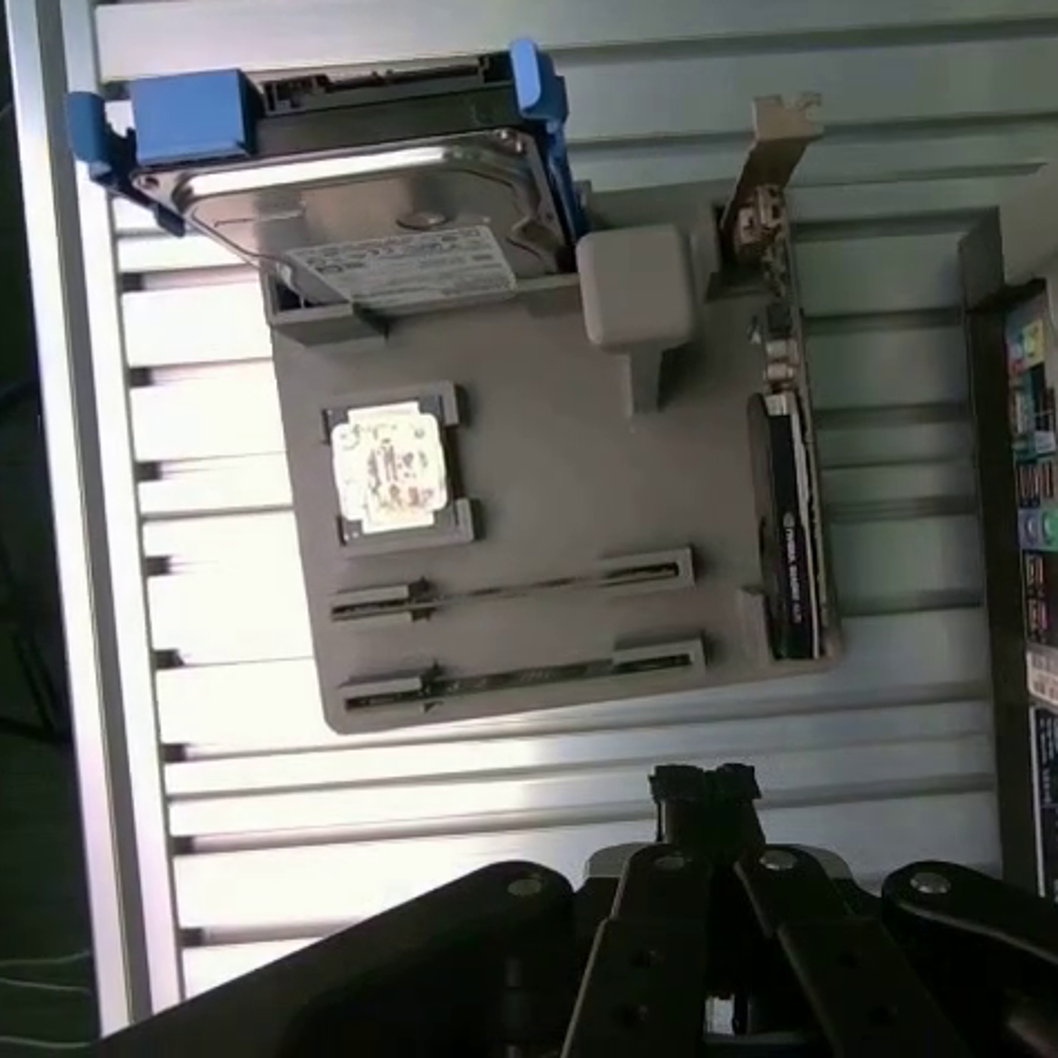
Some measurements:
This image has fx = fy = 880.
Tell me if the square silver processor chip @ [389, 460] would slide into a 1 inch opening without touching the sides. True or false?
False
